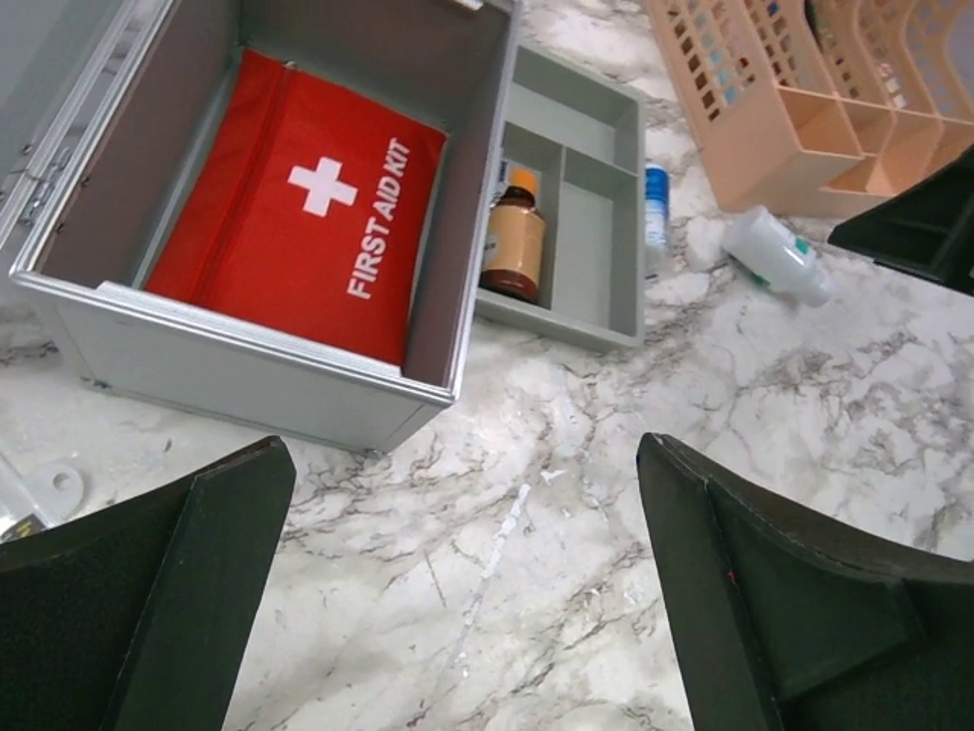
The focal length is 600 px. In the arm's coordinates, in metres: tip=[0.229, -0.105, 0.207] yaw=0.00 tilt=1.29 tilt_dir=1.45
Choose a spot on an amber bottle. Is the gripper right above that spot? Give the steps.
Amber bottle: pixel (515, 244)
Spot straight below the gripper: (334, 538)
Offset right in the picture ≈ 0.086 m
Offset up in the picture ≈ 0.176 m
Picture right, in the arm's axes = (cos(yaw), sin(yaw)) = (cos(0.00), sin(0.00)) = (1.000, 0.000)
Picture up, in the arm's axes = (-sin(yaw), cos(yaw)) = (0.000, 1.000)
Move = offset right × picture right + offset up × picture up = 0.086 × (1.000, 0.000) + 0.176 × (0.000, 1.000) = (0.086, 0.176) m
Target = tip + move = (0.229, -0.105) + (0.086, 0.176) = (0.315, 0.071) m
Distance to move = √(0.086² + 0.176²) = 0.196 m
Lined up (within 0.02 m)? 0.196 ≥ 0.02, so no
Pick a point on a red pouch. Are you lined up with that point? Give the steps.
Red pouch: pixel (306, 198)
Spot straight below the gripper: (334, 538)
Offset right in the picture ≈ -0.039 m
Offset up in the picture ≈ 0.176 m
Picture right, in the arm's axes = (cos(yaw), sin(yaw)) = (cos(0.00), sin(0.00)) = (1.000, 0.000)
Picture up, in the arm's axes = (-sin(yaw), cos(yaw)) = (0.000, 1.000)
Move = offset right × picture right + offset up × picture up = -0.039 × (1.000, 0.000) + 0.176 × (0.000, 1.000) = (-0.039, 0.176) m
Target = tip + move = (0.229, -0.105) + (-0.039, 0.176) = (0.190, 0.071) m
Distance to move = √((-0.039)² + 0.176²) = 0.180 m
Lined up (within 0.02 m)? 0.180 ≥ 0.02, so no
